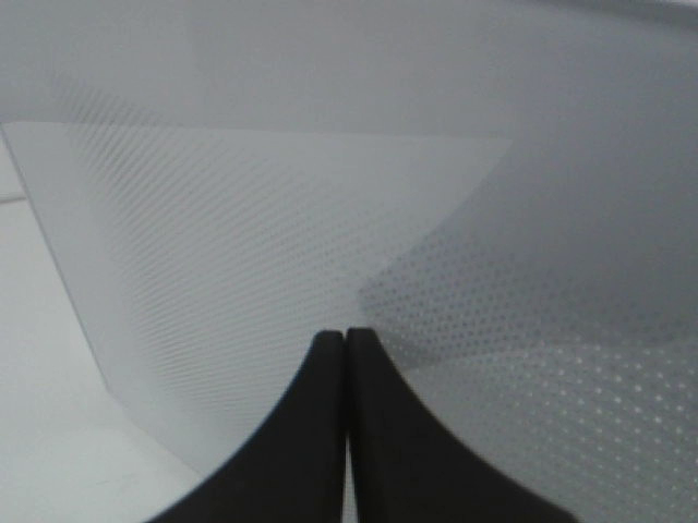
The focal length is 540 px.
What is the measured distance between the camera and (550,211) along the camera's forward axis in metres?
0.089

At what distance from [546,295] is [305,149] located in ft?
0.191

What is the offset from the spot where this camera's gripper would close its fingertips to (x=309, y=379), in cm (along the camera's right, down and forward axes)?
(-0.7, -0.7, -2.6)

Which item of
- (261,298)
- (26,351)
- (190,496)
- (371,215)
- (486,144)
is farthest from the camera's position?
(26,351)

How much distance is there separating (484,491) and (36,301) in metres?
0.364

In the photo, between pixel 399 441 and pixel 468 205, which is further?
pixel 468 205

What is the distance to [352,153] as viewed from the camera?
111 millimetres

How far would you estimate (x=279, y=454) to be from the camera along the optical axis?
2.89 inches

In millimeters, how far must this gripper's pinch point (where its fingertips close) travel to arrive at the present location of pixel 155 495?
185

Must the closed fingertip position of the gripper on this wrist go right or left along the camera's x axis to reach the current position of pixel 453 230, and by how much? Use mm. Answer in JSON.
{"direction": "right", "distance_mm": 20}

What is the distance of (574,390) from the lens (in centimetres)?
10.0

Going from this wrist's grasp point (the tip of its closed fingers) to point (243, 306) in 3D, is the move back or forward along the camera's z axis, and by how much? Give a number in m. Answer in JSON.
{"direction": "forward", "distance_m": 0.043}

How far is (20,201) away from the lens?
0.442 meters

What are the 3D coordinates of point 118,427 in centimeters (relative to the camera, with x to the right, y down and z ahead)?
(-11.9, 9.9, 28.3)

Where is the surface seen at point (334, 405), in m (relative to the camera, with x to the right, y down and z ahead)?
(-0.002, 0.027, 0.088)

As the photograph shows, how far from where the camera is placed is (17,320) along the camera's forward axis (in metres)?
0.340

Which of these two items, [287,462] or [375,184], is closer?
[287,462]

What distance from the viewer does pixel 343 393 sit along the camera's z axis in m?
0.097

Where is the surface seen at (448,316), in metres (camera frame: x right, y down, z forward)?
(0.021, 0.016, 0.112)

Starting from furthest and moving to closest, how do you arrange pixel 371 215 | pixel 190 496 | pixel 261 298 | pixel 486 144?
pixel 261 298 > pixel 371 215 > pixel 486 144 > pixel 190 496

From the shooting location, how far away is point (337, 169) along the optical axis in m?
0.115

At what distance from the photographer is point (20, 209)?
1.419 ft

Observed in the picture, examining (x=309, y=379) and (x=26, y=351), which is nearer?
(x=309, y=379)

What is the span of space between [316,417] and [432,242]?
42 millimetres

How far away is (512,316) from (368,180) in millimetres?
39

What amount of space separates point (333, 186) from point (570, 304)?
0.176 ft

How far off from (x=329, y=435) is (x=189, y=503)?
0.023 m
